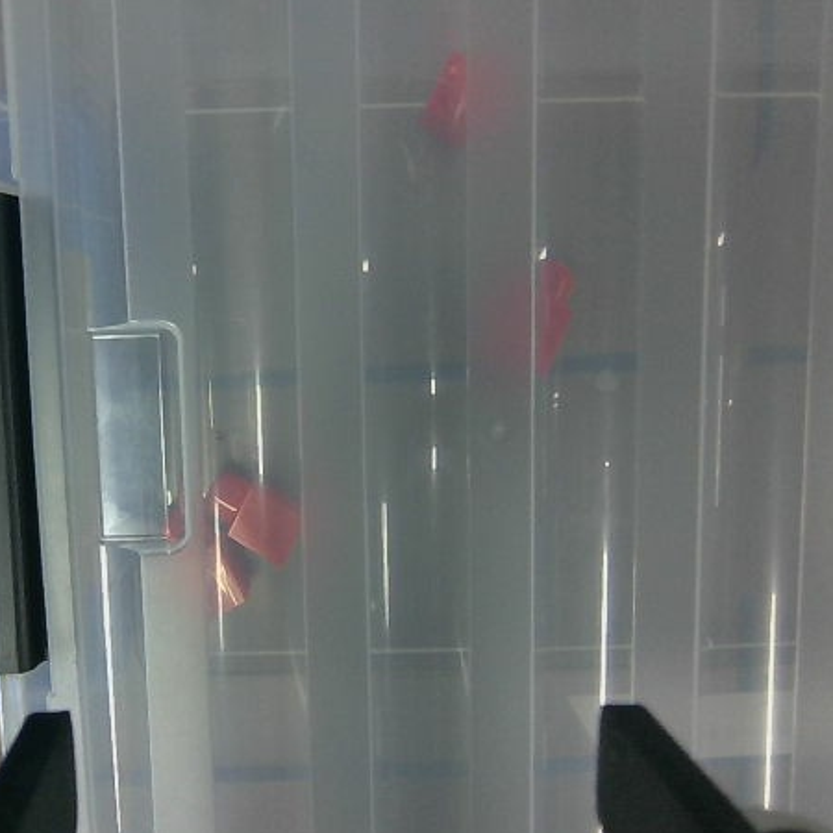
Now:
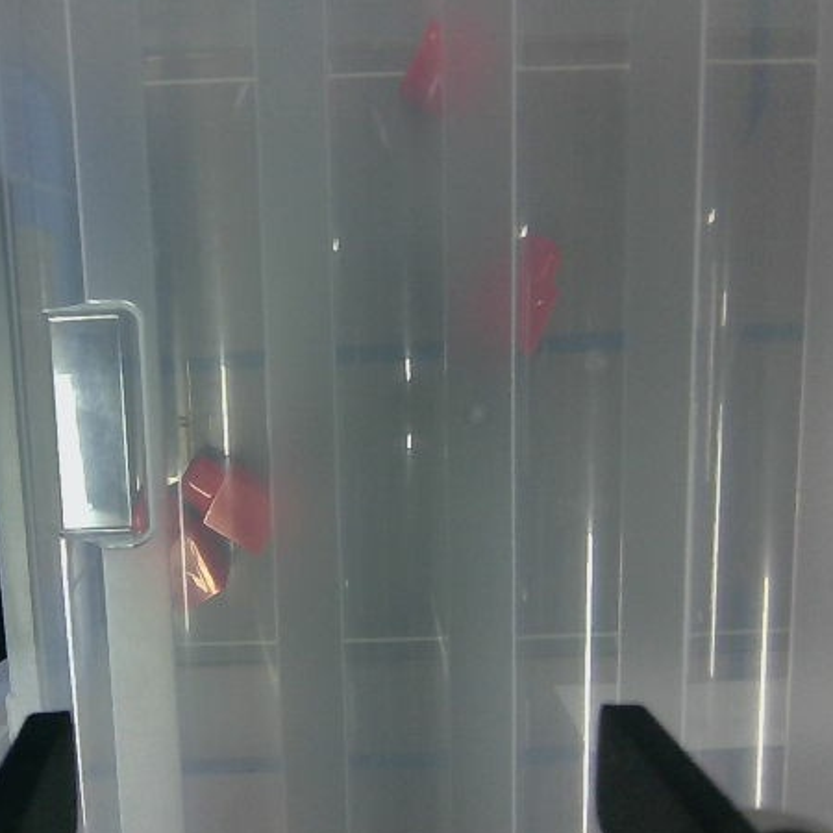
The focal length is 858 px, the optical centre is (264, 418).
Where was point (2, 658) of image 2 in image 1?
[43, 659]
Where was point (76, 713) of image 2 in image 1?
[112, 717]
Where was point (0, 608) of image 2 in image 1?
[42, 611]
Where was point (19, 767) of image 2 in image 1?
on the gripper
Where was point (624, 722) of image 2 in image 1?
on the gripper
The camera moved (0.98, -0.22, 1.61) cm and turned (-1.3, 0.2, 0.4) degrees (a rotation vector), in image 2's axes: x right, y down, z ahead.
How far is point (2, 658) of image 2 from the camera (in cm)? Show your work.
Match in image 1: (43, 659)
Lens distortion: small
With the camera's turn undone = (43, 659) rotated by (1.3, -0.2, -0.4) degrees = (43, 640)
Shift in x = 43 - 2 = 41 px
Pixels from centre = 43 - 264 = -221 px
Depth = (focal length · move right - pixels from centre · move ahead) / shift = (858 · 0.98 - (-221) · 1.61) / 41 = (840.84 - (-355.81)) / 41 = 1196.65 / 41 = 29.2 cm
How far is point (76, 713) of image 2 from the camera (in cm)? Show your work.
Match in image 1: (112, 717)
Lens distortion: small
With the camera's turn undone = (112, 717) rotated by (1.3, -0.2, -0.4) degrees = (112, 697)
Shift in x = 112 - 76 = 36 px
Pixels from centre = 112 - 264 = -152 px
Depth = (focal length · move right - pixels from centre · move ahead) / shift = (858 · 0.98 - (-152) · 1.61) / 36 = (840.84 - (-244.72)) / 36 = 1085.56 / 36 = 30.2 cm
